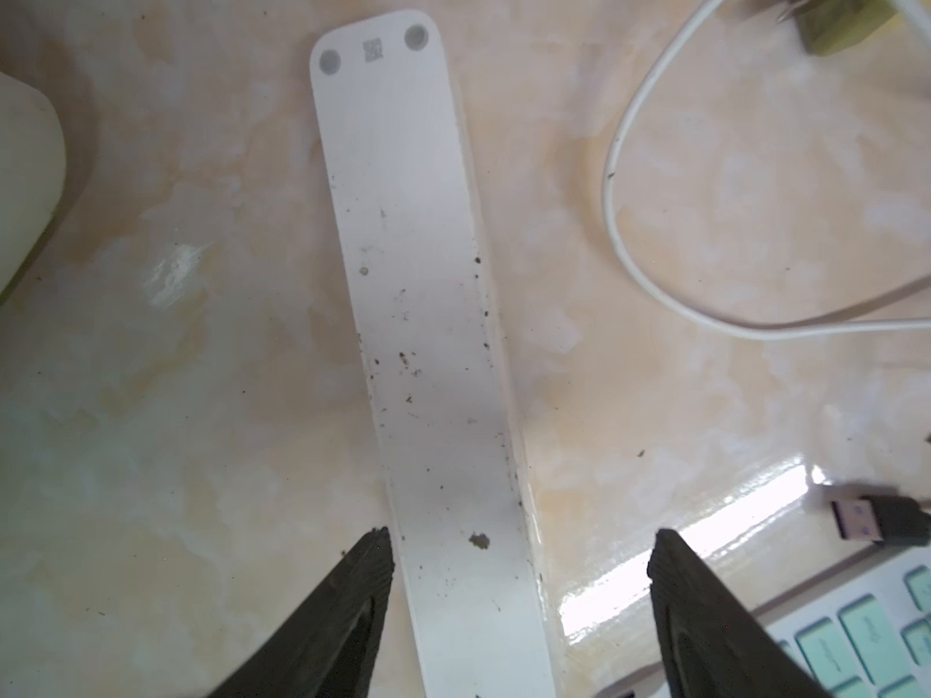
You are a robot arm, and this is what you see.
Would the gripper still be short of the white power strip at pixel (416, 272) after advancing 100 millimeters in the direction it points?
no
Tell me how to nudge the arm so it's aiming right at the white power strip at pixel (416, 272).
left 30 millimeters, up 50 millimeters
